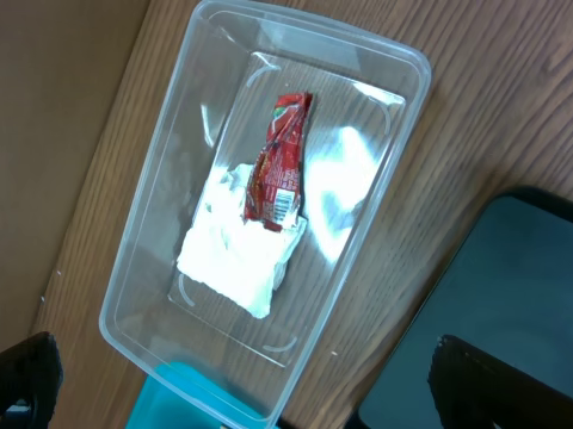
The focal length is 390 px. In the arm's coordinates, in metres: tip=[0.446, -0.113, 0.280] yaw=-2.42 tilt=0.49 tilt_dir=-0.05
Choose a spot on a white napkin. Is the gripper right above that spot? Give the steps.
White napkin: pixel (235, 254)
Spot straight below the gripper: (357, 224)
Offset right in the picture ≈ -0.120 m
Offset up in the picture ≈ -0.036 m
Picture right, in the arm's axes = (cos(yaw), sin(yaw)) = (cos(-2.42), sin(-2.42)) = (-0.751, -0.661)
Picture up, in the arm's axes = (-sin(yaw), cos(yaw)) = (0.661, -0.751)
Move = offset right * picture right + offset up * picture up = -0.120 * (-0.751, -0.661) + (-0.036) * (0.661, -0.751) = (0.066, 0.106) m
Target = tip + move = (0.446, -0.113) + (0.066, 0.106) = (0.512, -0.007) m
Distance to move = sqrt(0.066^2 + 0.106^2) = 0.125 m
Lined up (within 0.02 m)? 0.125 >= 0.02, so no
